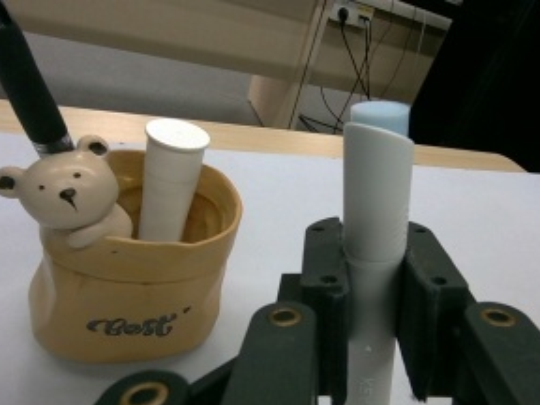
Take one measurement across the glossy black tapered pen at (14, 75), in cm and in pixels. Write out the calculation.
Actual size ≈ 1.0 cm
Endpoints: (1, 83), (34, 65)
Apparent size = √((34 − 1)² + (83 − 65)²) = 38 px
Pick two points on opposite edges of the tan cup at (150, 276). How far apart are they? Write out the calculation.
Actual size ≈ 8.9 cm
Endpoints: (33, 327), (233, 242)
Apparent size = √((233 − 33)² + (327 − 242)²) = 217 px
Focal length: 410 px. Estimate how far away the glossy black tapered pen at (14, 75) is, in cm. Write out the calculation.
Distance = focal length × actual size / apparent size = 410 × 1.0 / 38 = 10.8 cm
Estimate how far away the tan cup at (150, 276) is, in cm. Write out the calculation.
Distance = focal length × actual size / apparent size = 410 × 8.9 / 217 = 16.8 cm
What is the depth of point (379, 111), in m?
0.079
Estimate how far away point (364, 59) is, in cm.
164.4
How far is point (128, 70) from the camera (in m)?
2.008
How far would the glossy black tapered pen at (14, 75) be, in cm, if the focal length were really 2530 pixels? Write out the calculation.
Distance = focal length × actual size / apparent size = 2530 × 1.0 / 38 = 66.6 cm
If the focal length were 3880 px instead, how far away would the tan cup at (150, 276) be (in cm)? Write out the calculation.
Distance = focal length × actual size / apparent size = 3880 × 8.9 / 217 = 159.1 cm
